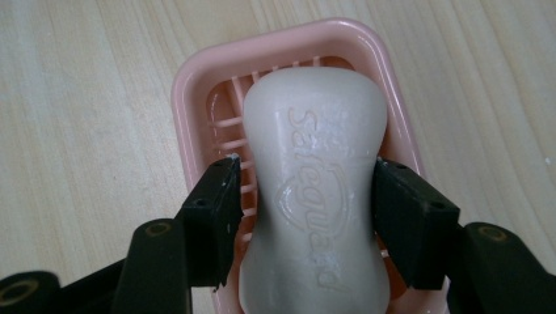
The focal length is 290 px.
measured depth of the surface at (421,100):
0.137 m
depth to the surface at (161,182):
0.137 m
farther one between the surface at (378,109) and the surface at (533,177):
the surface at (533,177)
